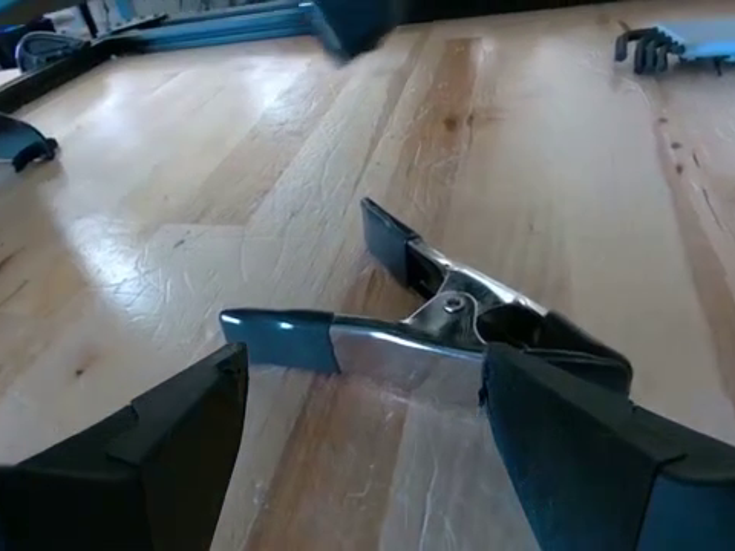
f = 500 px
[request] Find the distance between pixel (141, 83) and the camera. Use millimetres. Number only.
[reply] 431
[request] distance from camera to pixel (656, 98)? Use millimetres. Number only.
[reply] 266
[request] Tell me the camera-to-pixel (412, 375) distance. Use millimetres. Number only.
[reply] 133
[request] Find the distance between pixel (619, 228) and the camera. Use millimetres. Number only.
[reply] 186
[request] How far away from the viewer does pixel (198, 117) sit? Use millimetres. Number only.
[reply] 341
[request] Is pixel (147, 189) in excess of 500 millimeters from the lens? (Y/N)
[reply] N
